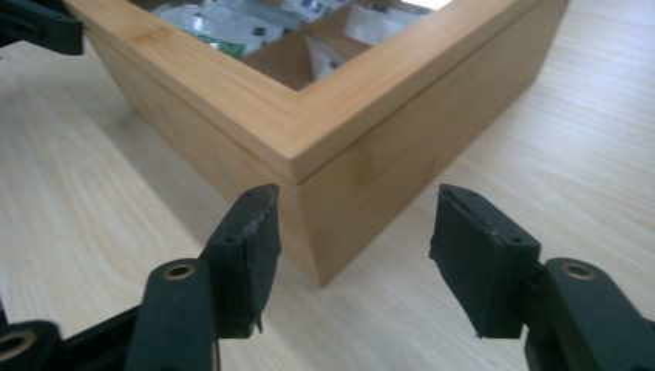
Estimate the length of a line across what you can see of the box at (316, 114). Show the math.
True size ≈ 13.1 cm
Endpoints: (316, 23), (316, 280)
Apparent size = 280 − 23 = 257 px
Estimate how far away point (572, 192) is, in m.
0.185
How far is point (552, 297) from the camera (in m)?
0.061
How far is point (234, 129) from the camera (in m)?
0.115
